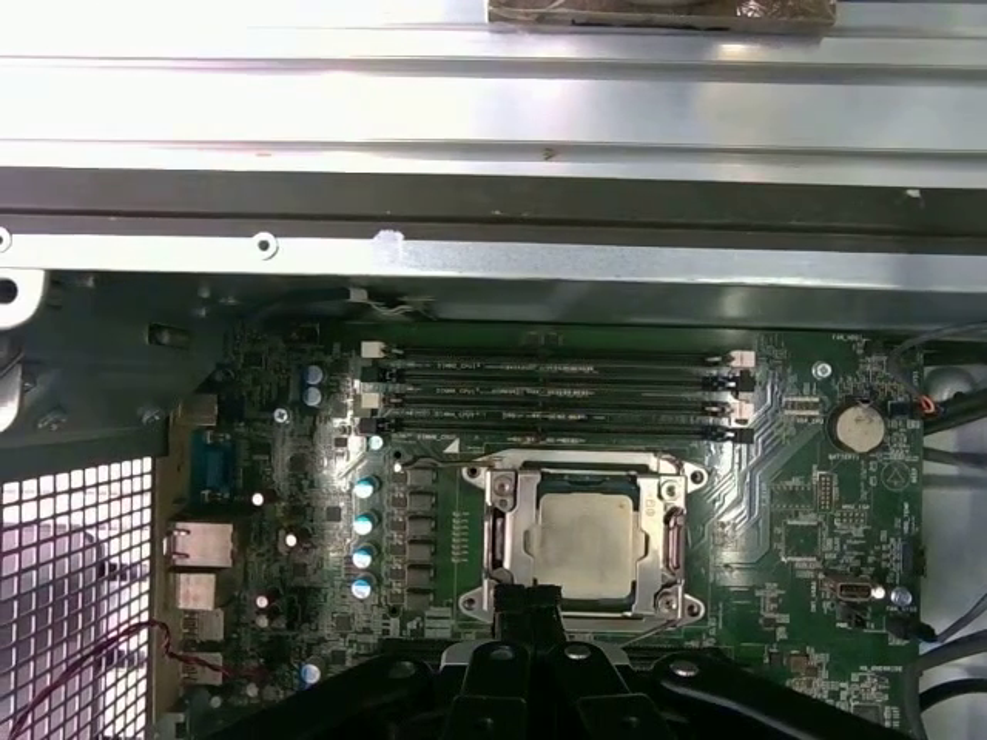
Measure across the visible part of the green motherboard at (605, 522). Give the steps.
Physical size ≈ 28.2 cm
Edge pixels: (236, 525), (919, 521)
Size in pixels = sqrt((919 - 236)^2 + (525 - 521)^2) = 683 px
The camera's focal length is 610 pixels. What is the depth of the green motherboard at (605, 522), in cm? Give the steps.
Distance from the camera = focal length * physical size / size in pixels = 610 * 28.2 / 683 = 25.2 cm
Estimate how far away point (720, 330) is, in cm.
25.3
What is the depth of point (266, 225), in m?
0.111
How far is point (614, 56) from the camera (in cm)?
28.4
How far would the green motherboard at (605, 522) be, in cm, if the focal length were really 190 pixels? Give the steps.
Distance from the camera = focal length * physical size / size in pixels = 190 * 28.2 / 683 = 7.8 cm
